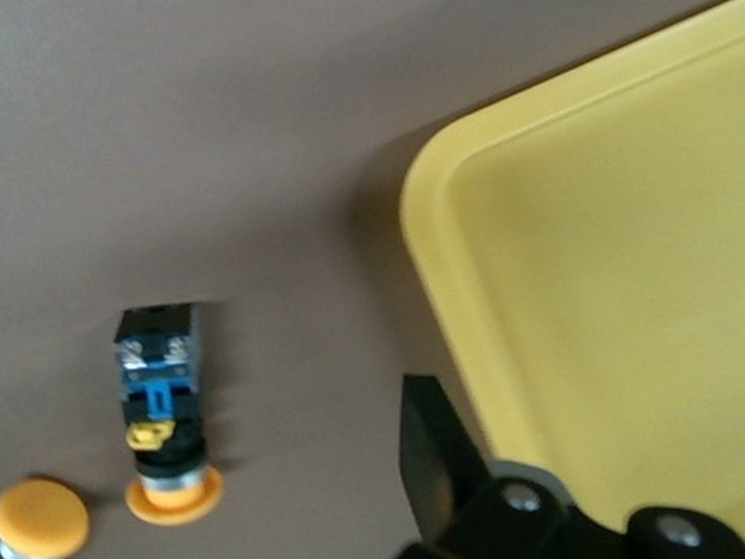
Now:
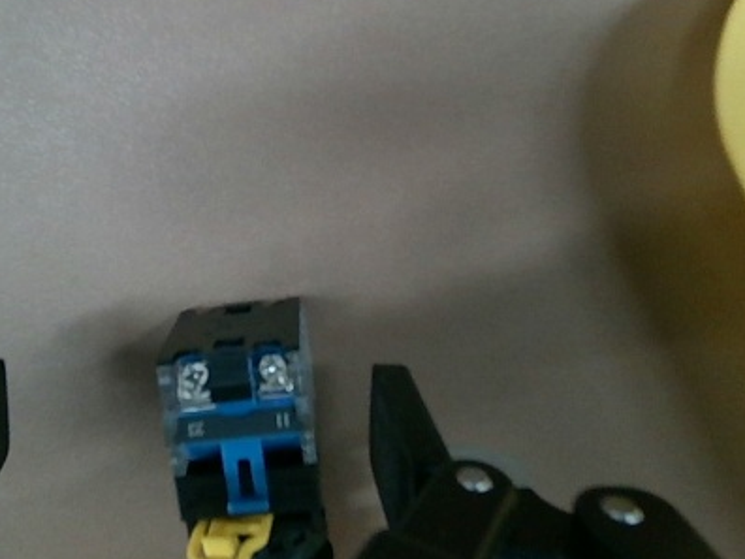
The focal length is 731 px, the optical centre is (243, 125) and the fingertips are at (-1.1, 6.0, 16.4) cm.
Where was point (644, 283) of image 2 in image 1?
[381, 295]
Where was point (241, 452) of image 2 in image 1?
[157, 388]
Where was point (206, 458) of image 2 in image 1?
[138, 391]
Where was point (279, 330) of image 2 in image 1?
[179, 324]
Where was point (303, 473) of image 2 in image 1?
[190, 398]
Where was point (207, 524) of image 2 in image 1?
[137, 424]
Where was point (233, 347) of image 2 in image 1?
[154, 333]
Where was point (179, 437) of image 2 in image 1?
[124, 381]
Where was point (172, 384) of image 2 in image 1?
[121, 352]
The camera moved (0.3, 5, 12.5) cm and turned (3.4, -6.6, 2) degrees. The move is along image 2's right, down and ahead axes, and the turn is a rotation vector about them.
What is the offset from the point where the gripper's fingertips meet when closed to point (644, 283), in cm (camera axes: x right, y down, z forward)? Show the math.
Same point in image 1: (381, 295)
Lens distortion: small
With the camera's turn undone = (381, 295) rotated by (-3.4, 6.6, -2) degrees = (481, 341)
Parallax in x = 481 - 644 = -163 px
Pixels from centre = 481 - 243 = 238 px
Depth = (focal length * move right - pixels from centre * move ahead) / parallax = (731 * 0.3 - 238 * 12.5) / (-163) = (219.3 - 2975) / (-163) = -2755.7 / (-163) = 16.9 cm
Right of the camera = (x - centre x) * depth / focal length = (644 - 243) * 16.9 / 731 = 9.3 cm
Down from the camera = (y - centre y) * depth / focal length = (283 - 125) * 16.9 / 731 = 3.7 cm
From the fingertips = (right, down, depth) - fingertips = (9.3, 3.7, 16.9) - (-1.1, 6.0, 16.4) = (10.4, -2.3, 0.5) cm
If I closed now, would that point be between the fingertips? no
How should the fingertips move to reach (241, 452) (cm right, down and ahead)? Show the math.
Same point in image 1: (157, 388)
Lens distortion: small, but the parallax is too slight for a reliable depth
Estimated depth ~ 14.4 cm
Right of the camera = (x - centre x) * depth / focal length = (241 - 243) * 14.4 / 731 = 0.0 cm
Down from the camera = (y - centre y) * depth / focal length = (452 - 125) * 14.4 / 731 = 6.4 cm
From the fingertips = (right, down, depth) - fingertips = (0.0, 6.4, 14.4) - (-1.1, 6.0, 16.4) = (1.1, 0.4, -2.0) cm
If I closed now, would that point be between the fingertips? yes
